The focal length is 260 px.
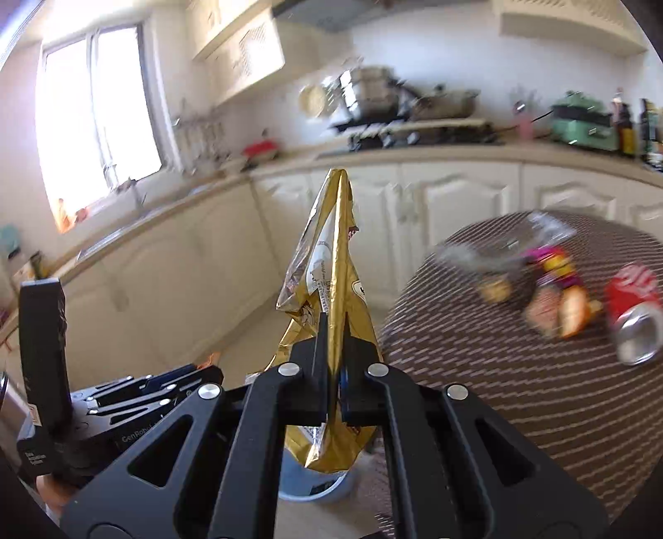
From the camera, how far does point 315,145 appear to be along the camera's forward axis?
5.218 feet

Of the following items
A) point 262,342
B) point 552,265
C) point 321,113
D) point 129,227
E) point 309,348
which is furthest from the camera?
point 321,113

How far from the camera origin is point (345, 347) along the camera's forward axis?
9.3 centimetres

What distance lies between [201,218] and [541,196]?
132.5 cm

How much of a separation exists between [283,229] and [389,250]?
1.910 ft

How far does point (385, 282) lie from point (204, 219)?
34.39 inches

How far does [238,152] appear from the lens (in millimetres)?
1753

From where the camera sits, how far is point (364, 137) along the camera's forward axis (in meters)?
1.03

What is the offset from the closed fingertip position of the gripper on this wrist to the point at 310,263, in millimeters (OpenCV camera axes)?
(-13, -33, 4)

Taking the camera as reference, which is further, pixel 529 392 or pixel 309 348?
pixel 529 392

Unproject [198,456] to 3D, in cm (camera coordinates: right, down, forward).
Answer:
(-3.2, 4.7, 4.0)

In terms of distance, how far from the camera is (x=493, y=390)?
0.15m

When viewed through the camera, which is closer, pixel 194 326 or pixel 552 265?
pixel 552 265

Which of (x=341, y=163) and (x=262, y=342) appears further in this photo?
(x=262, y=342)

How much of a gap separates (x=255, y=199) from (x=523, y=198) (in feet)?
4.00

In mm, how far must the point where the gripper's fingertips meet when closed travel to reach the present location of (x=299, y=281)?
31

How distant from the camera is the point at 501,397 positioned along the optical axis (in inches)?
5.55

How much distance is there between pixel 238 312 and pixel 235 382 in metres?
0.38

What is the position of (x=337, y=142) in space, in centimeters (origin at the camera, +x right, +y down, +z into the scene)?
(2.6, -70.1, 148.1)

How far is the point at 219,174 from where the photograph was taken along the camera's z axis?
165.5 cm

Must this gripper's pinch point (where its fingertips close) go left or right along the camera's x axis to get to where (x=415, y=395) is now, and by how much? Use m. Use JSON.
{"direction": "right", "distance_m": 0.023}

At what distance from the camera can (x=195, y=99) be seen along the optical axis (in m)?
1.37

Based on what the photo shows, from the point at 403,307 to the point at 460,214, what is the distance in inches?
24.46

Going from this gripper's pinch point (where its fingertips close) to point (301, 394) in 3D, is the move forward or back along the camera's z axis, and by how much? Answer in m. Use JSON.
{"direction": "back", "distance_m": 0.059}

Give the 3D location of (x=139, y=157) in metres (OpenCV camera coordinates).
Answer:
(-1.296, -0.656, 1.252)

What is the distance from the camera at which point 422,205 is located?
0.82 metres

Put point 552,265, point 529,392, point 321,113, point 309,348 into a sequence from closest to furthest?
point 309,348
point 529,392
point 552,265
point 321,113
